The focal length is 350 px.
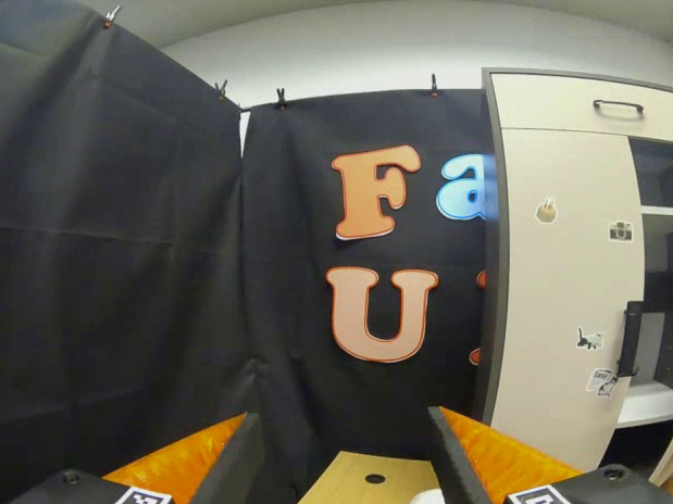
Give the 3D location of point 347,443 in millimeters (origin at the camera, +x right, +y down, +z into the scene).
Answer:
(37, 786, 1080)

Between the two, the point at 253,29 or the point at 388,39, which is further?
the point at 253,29

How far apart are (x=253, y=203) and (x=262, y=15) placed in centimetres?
220.4

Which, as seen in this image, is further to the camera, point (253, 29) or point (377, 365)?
point (253, 29)

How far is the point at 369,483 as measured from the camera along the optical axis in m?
0.822

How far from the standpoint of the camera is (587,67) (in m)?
1.406

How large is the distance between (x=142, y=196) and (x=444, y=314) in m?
0.906

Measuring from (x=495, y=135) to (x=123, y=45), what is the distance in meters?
0.889

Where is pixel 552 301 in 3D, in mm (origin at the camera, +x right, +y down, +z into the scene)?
(360, 92, 494)

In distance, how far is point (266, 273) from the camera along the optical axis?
44.47 inches

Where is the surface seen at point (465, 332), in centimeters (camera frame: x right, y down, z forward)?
(39.1, 27.7, 97.3)

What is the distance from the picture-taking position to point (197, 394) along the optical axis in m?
0.822

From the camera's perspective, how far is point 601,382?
1.438 feet

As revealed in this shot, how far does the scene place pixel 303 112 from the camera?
1.221 meters

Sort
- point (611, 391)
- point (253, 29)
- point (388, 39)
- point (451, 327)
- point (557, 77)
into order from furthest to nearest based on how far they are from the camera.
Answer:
point (253, 29) > point (388, 39) > point (451, 327) > point (557, 77) > point (611, 391)

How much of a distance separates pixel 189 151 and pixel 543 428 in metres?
1.126

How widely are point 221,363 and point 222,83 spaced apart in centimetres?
110.3

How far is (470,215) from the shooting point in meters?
0.993

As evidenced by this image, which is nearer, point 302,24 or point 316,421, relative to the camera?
point 316,421

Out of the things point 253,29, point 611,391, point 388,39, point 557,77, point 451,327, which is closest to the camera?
point 611,391

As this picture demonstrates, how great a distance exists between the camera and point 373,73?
1.749 m

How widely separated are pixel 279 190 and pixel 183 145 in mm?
405

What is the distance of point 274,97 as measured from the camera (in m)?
1.276
